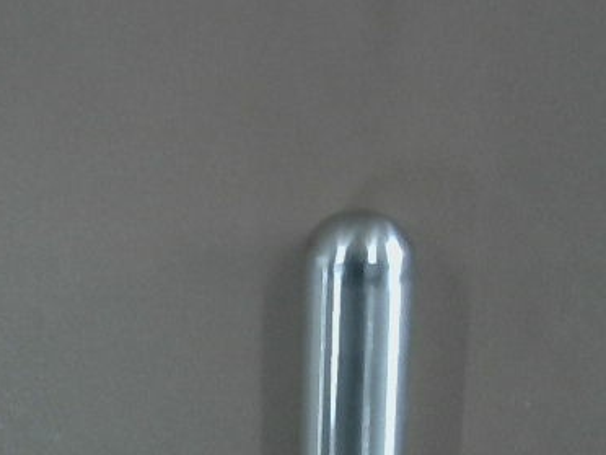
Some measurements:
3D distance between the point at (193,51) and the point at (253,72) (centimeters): 1.7
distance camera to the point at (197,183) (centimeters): 21.6
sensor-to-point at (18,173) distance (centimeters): 21.9
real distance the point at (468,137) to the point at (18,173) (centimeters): 12.8
